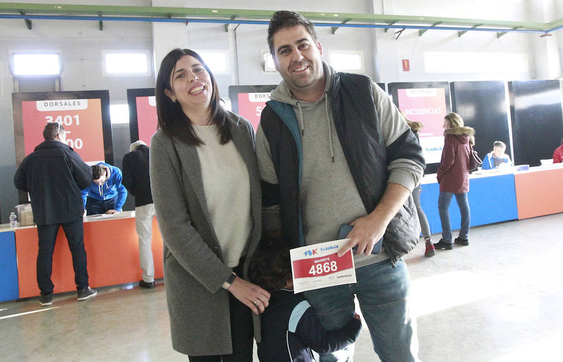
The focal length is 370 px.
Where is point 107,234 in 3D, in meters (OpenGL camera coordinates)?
(-1.77, -0.55, -3.81)

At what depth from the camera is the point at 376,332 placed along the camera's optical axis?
1175 mm

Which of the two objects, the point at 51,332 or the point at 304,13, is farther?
the point at 304,13

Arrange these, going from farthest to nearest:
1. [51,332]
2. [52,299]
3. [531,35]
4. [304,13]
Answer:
1. [531,35]
2. [304,13]
3. [52,299]
4. [51,332]

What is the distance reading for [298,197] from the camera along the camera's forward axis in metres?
1.16

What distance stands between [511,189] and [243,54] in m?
5.24

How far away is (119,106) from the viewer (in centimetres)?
680

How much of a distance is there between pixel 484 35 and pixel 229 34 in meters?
6.08

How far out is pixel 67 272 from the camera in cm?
374

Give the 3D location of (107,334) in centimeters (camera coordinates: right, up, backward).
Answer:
(-127, -112, -275)

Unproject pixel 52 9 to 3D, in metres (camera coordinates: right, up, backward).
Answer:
(-3.34, 2.50, -5.46)

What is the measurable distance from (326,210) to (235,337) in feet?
1.60

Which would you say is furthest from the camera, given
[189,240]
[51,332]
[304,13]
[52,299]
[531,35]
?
[531,35]

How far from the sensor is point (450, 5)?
8664 millimetres

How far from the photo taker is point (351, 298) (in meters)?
1.23

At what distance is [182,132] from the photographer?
1144 millimetres

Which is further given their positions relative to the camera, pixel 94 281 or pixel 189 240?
pixel 94 281

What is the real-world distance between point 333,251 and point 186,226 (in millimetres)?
432

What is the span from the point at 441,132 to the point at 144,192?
19.0 ft

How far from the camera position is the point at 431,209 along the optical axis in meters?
4.97

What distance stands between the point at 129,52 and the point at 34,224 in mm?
4195

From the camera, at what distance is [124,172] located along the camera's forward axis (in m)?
3.74

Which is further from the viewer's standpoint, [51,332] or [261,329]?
[51,332]
